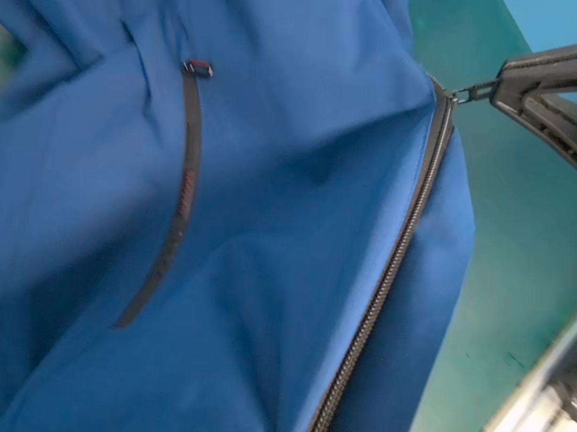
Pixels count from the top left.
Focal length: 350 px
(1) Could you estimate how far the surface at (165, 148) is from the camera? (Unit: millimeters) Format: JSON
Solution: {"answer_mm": 232}
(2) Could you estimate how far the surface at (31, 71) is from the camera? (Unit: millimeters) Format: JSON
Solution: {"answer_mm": 245}
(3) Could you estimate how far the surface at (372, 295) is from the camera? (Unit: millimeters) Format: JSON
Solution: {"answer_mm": 136}
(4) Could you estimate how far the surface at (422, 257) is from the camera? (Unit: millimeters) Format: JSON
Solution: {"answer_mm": 153}
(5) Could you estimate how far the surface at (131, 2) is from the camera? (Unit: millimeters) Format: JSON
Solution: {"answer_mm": 255}
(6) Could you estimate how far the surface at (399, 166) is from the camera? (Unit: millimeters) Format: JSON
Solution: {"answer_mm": 162}
